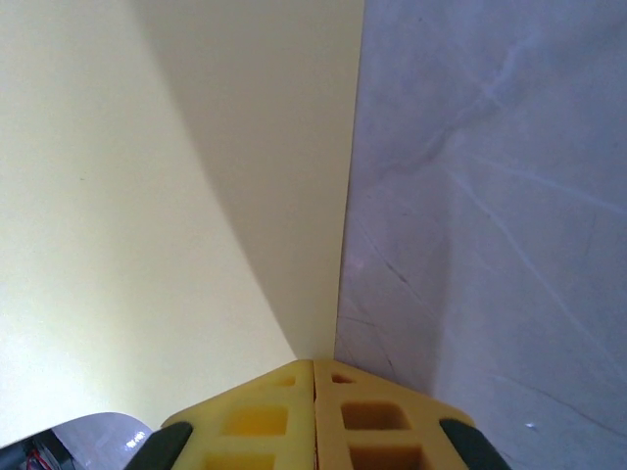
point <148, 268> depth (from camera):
10.9 centimetres
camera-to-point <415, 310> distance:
7.0 centimetres
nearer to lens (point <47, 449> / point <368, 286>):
Point <368, 286>
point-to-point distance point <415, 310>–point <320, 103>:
4.1 centimetres
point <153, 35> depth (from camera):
7.9 centimetres
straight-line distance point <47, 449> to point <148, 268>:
39.2 centimetres
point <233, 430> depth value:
7.0 centimetres
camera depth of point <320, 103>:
6.6 centimetres
